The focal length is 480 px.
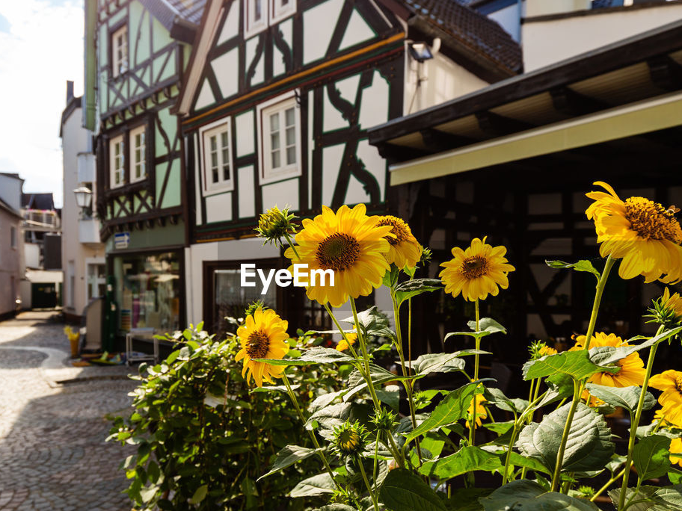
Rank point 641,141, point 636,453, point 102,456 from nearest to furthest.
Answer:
point 636,453
point 641,141
point 102,456

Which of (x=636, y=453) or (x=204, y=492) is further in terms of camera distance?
(x=204, y=492)

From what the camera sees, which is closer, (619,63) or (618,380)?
(618,380)

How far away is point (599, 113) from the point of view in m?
3.60

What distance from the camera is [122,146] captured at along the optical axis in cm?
1223

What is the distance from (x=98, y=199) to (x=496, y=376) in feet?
42.8

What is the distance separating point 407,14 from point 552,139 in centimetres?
314

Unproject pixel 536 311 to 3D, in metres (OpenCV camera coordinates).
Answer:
(2.99, 0.85, 7.10)

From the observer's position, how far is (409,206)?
17.8 feet

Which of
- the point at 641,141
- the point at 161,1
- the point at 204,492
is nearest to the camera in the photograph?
the point at 204,492

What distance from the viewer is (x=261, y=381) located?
1165 millimetres

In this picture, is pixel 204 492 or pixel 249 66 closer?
pixel 204 492

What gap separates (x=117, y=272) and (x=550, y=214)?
11.0 metres

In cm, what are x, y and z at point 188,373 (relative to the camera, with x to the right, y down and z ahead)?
(-64, 50, 202)

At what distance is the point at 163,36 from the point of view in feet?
36.7

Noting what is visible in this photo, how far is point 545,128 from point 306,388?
309 cm

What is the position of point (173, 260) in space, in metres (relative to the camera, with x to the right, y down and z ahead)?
(-3.76, 0.13, 10.92)

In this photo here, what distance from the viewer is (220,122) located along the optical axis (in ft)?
30.4

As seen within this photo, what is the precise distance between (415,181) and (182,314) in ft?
22.4

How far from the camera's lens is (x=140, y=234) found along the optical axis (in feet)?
39.0

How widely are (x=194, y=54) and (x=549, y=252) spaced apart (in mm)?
7668

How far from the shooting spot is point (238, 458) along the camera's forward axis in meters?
1.98

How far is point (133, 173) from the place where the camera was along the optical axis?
39.3 ft
